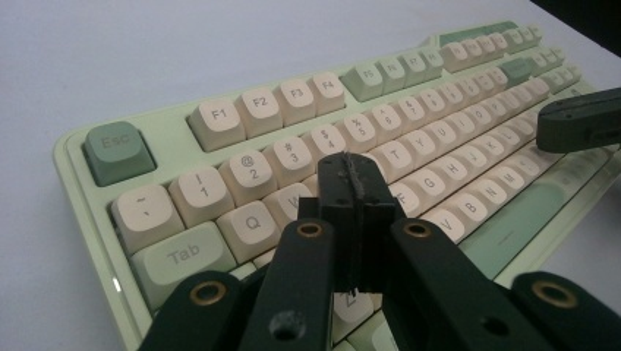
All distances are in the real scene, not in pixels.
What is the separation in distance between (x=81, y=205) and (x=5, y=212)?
0.155 feet

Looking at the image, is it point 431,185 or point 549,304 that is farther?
point 431,185

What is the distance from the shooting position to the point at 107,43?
19.0cm

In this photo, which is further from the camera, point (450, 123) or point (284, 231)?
point (450, 123)

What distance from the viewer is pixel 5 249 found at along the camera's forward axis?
115mm

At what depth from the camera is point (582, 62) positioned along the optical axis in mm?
364

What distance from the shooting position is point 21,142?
0.460 ft

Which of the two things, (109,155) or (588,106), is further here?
(588,106)

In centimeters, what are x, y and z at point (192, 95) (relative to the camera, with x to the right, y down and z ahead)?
(-6.8, -4.6, 18.2)

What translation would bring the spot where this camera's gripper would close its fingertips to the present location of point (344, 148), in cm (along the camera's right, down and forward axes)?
(0.5, -1.4, 2.9)

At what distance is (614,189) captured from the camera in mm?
232

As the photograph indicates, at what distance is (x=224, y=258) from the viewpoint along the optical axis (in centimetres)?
10.1

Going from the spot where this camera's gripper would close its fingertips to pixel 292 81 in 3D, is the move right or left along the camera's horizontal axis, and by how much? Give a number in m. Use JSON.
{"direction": "left", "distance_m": 0.018}

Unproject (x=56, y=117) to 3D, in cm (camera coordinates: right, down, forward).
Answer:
(-12.2, -2.8, 15.2)

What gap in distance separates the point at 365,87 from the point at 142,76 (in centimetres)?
12.6

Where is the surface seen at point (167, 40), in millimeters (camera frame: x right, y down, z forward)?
(-93, -88, 205)

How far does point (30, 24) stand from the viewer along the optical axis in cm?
18.3

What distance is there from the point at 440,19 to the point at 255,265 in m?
0.336

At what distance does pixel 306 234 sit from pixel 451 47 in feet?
0.639

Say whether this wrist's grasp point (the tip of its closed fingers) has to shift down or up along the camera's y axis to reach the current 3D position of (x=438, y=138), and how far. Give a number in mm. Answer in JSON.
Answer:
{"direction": "up", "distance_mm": 21}

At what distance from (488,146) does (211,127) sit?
14.3 cm

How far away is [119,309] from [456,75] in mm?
220

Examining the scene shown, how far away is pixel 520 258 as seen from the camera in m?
0.141

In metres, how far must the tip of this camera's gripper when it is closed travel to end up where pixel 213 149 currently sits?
0.052

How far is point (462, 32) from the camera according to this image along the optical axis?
0.247 m

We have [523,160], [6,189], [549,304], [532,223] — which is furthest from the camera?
[523,160]

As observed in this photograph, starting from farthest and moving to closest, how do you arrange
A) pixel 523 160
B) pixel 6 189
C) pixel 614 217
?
pixel 614 217 > pixel 523 160 > pixel 6 189
